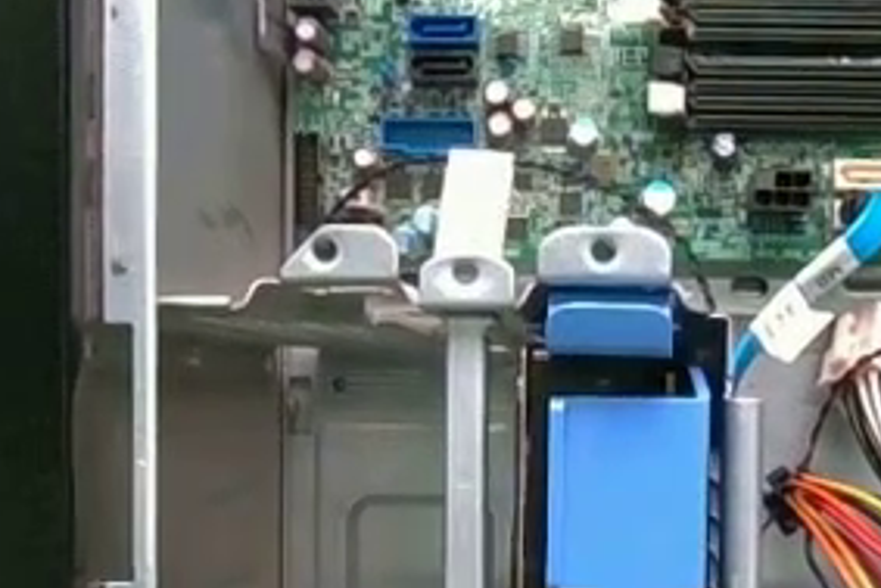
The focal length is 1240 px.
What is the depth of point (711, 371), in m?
0.169
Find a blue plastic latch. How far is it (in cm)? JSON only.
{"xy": [630, 455], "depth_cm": 16.1}
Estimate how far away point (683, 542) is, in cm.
16.2
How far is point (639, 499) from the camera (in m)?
0.161
